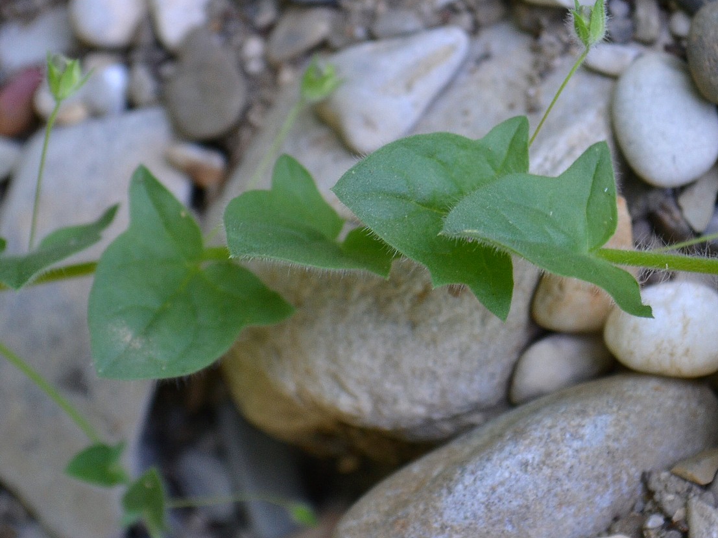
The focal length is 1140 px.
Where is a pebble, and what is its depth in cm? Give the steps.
Location: (390, 85)
Opposite edges: (334, 128), (464, 32)
Size in pixels = √((464 − 334)² + (128 − 32)²) = 162 px
Physical size ≈ 2.2 cm
Distance from the camera = focal length × physical size / size in pixels = 1140 × 2.2 / 162 = 15.5 cm
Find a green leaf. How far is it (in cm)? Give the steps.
Location: (168, 293)
Opposite edges: (138, 167), (187, 373)
Size in pixels = √((187 − 138)² + (373 − 167)²) = 212 px
Physical size ≈ 2.4 cm
Distance from the camera = focal length × physical size / size in pixels = 1140 × 2.4 / 212 = 12.9 cm
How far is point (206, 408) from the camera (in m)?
0.183
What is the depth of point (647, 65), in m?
0.140
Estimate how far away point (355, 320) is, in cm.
14.1
